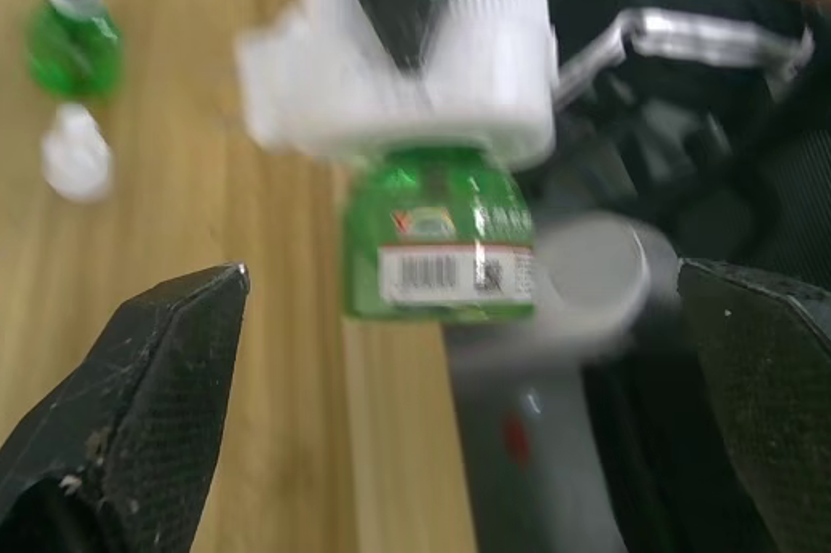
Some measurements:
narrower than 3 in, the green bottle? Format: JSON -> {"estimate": true}
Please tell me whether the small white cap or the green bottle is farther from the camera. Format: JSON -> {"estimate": "small white cap"}
